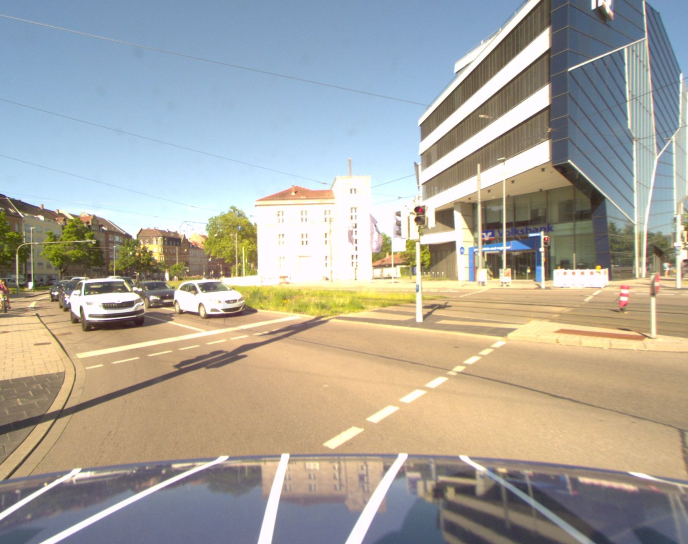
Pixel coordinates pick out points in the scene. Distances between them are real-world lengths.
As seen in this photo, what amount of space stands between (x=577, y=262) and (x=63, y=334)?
1647 inches

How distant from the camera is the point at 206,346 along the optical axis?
313 inches

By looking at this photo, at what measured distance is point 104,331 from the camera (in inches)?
404

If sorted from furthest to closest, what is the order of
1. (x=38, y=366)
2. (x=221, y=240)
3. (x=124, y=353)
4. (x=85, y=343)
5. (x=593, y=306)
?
(x=221, y=240), (x=593, y=306), (x=85, y=343), (x=124, y=353), (x=38, y=366)

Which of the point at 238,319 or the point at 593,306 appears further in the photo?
the point at 593,306

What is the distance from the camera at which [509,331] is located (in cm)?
906

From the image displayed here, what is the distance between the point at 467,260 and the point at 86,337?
119 ft

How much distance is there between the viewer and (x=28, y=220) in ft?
214

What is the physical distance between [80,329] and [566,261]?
40899 millimetres

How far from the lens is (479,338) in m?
8.36

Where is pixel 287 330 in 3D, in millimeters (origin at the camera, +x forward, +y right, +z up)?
(9956, -1711, -1704)

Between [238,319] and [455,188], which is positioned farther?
[455,188]

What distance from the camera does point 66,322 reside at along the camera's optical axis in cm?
1268

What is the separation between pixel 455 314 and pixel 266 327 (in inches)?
249

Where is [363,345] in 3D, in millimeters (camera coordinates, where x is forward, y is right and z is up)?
(7740, 371, -1618)

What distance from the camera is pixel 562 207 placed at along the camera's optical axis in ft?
117

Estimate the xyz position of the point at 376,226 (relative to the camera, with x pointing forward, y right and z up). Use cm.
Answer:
(3324, 265, 412)

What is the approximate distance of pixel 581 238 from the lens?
37.7 meters

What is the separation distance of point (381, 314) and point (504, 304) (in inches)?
241

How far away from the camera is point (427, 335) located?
879 cm

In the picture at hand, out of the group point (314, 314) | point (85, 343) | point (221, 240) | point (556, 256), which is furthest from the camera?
point (221, 240)

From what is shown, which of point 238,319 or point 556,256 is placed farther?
point 556,256

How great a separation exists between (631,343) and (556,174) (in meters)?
26.0
